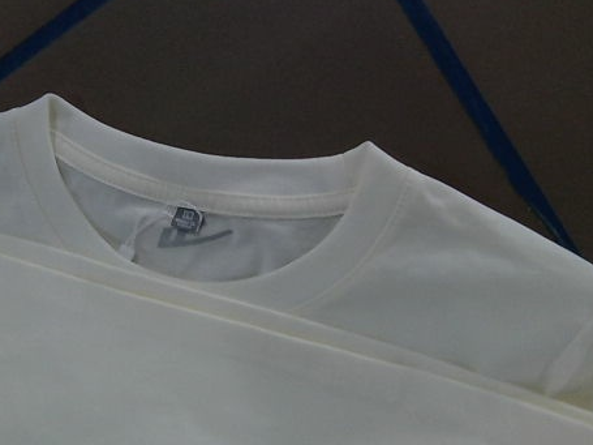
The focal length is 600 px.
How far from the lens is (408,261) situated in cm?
29.5

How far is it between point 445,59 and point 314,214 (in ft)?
0.314

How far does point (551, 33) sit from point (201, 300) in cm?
20.9

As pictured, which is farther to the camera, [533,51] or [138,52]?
[138,52]

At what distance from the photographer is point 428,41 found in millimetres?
285

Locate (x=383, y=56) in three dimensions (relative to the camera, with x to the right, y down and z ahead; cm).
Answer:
(4.2, -7.9, 28.8)

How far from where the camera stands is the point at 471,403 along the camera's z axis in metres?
0.299

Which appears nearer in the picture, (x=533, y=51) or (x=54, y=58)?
(x=533, y=51)

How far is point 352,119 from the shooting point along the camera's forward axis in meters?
0.293

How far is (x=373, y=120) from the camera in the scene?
0.292m

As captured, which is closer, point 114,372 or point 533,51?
point 533,51

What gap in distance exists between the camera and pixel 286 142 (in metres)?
0.297

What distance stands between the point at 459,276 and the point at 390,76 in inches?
3.95

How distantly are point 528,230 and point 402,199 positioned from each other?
59mm

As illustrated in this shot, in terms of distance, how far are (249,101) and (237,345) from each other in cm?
12.3

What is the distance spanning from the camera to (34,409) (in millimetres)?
322

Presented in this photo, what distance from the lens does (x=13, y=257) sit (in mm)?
307

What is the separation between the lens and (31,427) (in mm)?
323

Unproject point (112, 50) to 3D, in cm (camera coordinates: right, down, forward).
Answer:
(-9.5, -8.9, 30.2)

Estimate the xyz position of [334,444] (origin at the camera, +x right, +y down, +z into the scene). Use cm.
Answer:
(1.8, 11.0, 30.8)

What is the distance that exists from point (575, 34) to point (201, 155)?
0.601 feet
